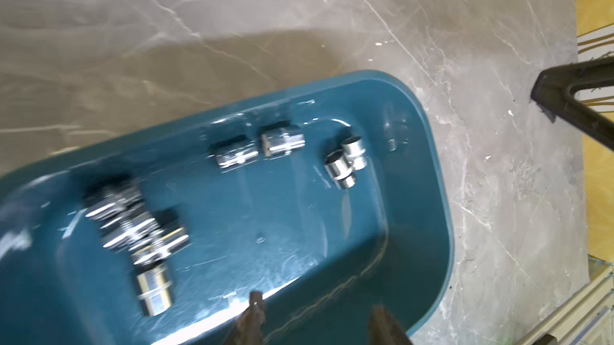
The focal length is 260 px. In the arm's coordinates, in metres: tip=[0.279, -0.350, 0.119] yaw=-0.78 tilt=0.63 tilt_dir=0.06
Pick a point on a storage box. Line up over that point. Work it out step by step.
Storage box: pixel (440, 230)
Going straight down, the gripper lands at: (246, 246)
Offset right in the image ≈ 0.127 m
Offset up in the image ≈ 0.011 m
Image right, in the arm's axes = (cos(yaw), sin(yaw)) = (cos(-0.78), sin(-0.78)) = (0.711, -0.703)
Image up, in the arm's axes = (-sin(yaw), cos(yaw)) = (0.703, 0.711)
Move = offset right × image right + offset up × image up = 0.127 × (0.711, -0.703) + 0.011 × (0.703, 0.711) = (0.098, -0.081) m
Target = tip + move = (0.279, -0.350) + (0.098, -0.081) = (0.377, -0.431) m
Length of the move = √(0.098² + (-0.081)²) = 0.127 m
Lined up already (within 0.02 m)? 0.127 ≥ 0.02, so no
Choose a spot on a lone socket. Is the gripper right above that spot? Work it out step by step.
Lone socket: pixel (155, 289)
Going straight down, the gripper lands at: (246, 246)
Offset right in the image ≈ -0.057 m
Offset up in the image ≈ -0.014 m
Image right, in the arm's axes = (cos(yaw), sin(yaw)) = (cos(-0.78), sin(-0.78)) = (0.711, -0.703)
Image up, in the arm's axes = (-sin(yaw), cos(yaw)) = (0.703, 0.711)
Move = offset right × image right + offset up × image up = -0.057 × (0.711, -0.703) + (-0.014) × (0.703, 0.711) = (-0.050, 0.030) m
Target = tip + move = (0.279, -0.350) + (-0.050, 0.030) = (0.229, -0.320) m
Length of the move = √((-0.050)² + 0.030²) = 0.058 m
Lined up (within 0.02 m)? 0.058 ≥ 0.02, so no
